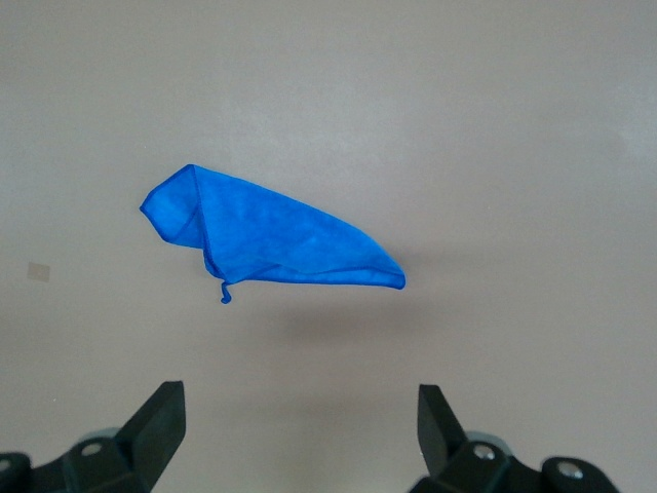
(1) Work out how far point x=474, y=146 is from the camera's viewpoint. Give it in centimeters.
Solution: Approximately 54.6 centimeters.
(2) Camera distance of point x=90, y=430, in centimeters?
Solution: Approximately 58.7 centimeters.
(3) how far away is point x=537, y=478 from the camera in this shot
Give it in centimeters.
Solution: Approximately 10.0 centimeters.
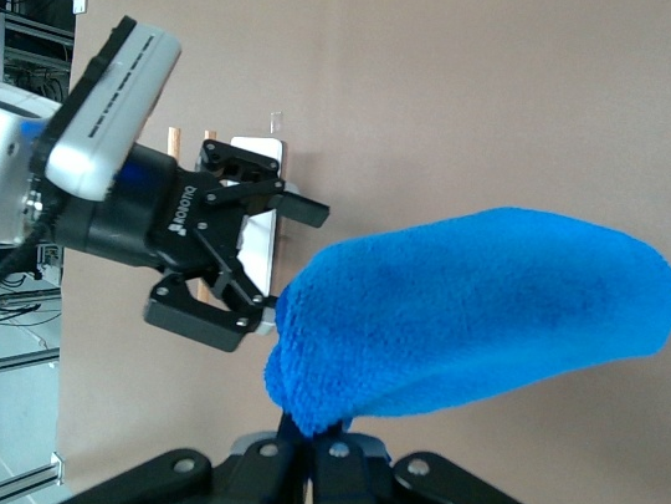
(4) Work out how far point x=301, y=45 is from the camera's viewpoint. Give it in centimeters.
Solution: Approximately 66.4 centimeters.
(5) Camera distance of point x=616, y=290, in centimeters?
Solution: Approximately 13.9 centimeters.
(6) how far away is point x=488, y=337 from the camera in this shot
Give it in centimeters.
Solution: Approximately 13.5 centimeters.
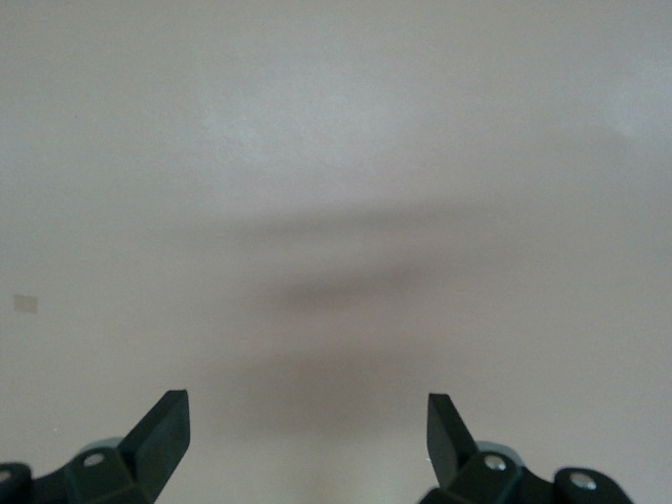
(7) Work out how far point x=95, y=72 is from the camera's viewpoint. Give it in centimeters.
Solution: Approximately 49.2 centimeters.
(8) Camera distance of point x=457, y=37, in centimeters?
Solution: Approximately 50.5 centimeters.
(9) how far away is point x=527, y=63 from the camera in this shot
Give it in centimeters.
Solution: Approximately 51.5 centimeters.
